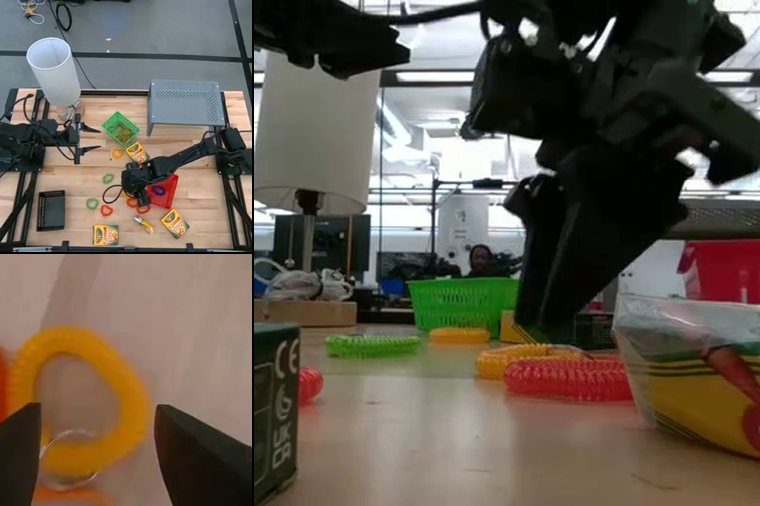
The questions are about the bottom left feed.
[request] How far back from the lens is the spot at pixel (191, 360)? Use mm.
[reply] 138
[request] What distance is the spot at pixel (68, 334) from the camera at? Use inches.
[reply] 5.1
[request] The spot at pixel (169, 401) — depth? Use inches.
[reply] 5.4
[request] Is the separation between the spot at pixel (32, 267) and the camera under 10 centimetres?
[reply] No.
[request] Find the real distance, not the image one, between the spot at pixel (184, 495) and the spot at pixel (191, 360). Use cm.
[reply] 6.0
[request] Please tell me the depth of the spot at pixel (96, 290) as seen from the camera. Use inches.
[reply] 5.3
